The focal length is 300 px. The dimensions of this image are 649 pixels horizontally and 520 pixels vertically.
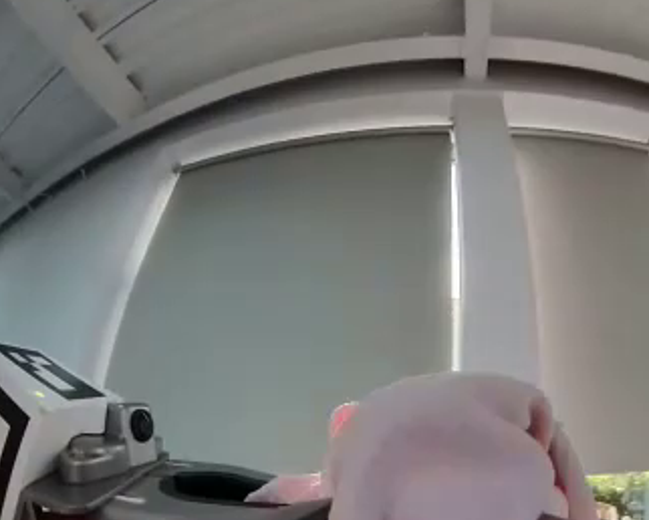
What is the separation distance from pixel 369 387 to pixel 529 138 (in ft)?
4.279

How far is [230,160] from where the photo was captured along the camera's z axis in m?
1.754

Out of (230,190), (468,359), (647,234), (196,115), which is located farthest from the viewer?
(196,115)

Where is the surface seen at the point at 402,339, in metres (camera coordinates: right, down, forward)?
(0.241, 0.247, 0.922)

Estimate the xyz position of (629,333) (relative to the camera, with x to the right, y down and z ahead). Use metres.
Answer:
(0.981, 0.174, 0.663)

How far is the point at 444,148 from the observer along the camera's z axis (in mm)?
1323

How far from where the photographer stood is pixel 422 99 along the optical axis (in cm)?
131.4

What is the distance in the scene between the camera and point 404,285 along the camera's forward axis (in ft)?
3.355

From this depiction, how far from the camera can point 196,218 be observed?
5.187 ft

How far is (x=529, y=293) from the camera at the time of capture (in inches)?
27.88

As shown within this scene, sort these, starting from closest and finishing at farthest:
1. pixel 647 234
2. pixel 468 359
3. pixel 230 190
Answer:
pixel 468 359 < pixel 647 234 < pixel 230 190

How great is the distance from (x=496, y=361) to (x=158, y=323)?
1.343 m

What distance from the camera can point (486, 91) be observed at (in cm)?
119.2

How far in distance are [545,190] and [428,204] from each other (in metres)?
0.482

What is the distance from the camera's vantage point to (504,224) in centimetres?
84.5

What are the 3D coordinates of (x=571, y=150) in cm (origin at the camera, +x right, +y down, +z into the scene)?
(105.3, -57.6, 112.1)

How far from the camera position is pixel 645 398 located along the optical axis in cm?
54.0

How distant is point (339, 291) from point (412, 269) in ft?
0.876

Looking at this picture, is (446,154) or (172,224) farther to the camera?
(172,224)

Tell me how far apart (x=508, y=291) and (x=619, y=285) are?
1.673 ft

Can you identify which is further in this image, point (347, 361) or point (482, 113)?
point (482, 113)

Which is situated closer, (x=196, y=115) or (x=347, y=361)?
(x=347, y=361)

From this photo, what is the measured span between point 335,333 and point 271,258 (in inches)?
17.17
